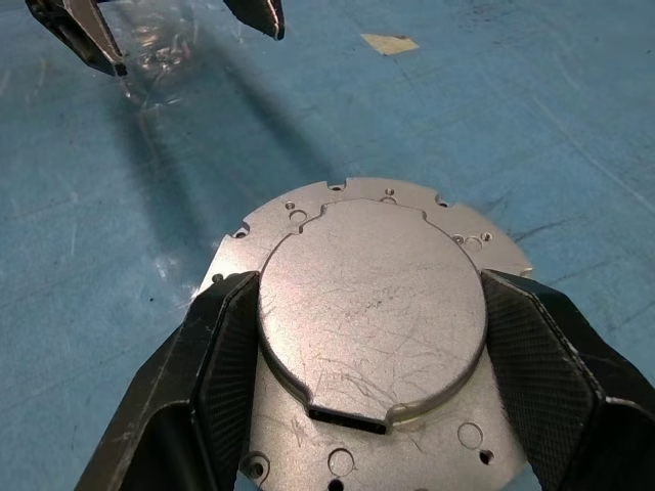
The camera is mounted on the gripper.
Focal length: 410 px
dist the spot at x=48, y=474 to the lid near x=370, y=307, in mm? Just about 106 mm.
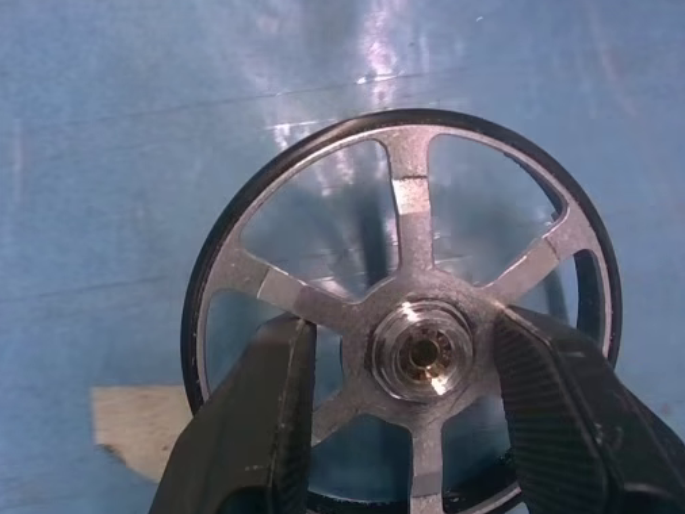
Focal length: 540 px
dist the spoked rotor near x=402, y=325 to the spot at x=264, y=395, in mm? Just about 34 mm.
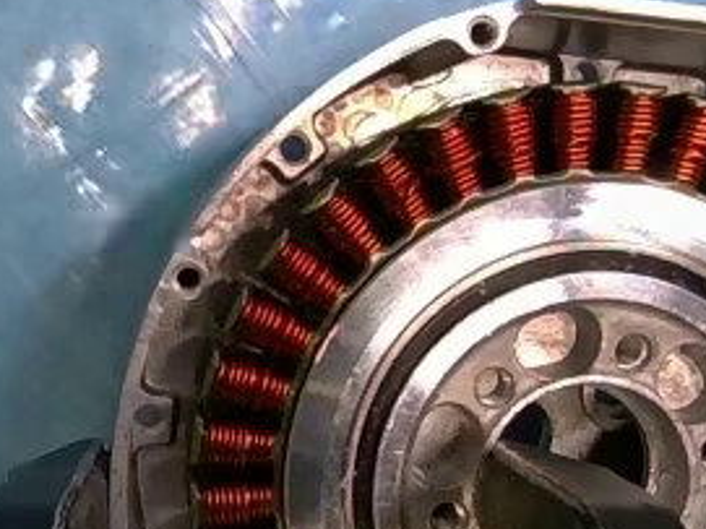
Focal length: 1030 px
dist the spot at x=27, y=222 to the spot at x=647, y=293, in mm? Just about 66 mm.
